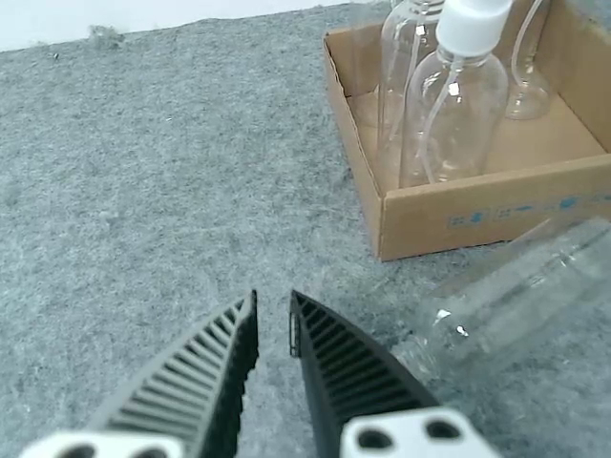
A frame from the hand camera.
What's the distance from my viewpoint to the point at x=297, y=173? Give it in mm. Just the number.
288
How far is the point at x=401, y=82 from me, looking through this camera? Give it in mm. Just the number.
238
Looking at this photo, is the point at x=450, y=249 farther from the camera than the point at x=426, y=369?
yep
Distance from camera to the point at x=60, y=308 minus distance to the point at x=558, y=410: what is it? Give it in mm. Just the number.
84
At what distance from the camera does the point at x=29, y=295 appear? Give it in mm. Just the number.
259
Distance, the point at x=29, y=295 to the point at x=297, y=173? Give it in mm. Just the number.
180
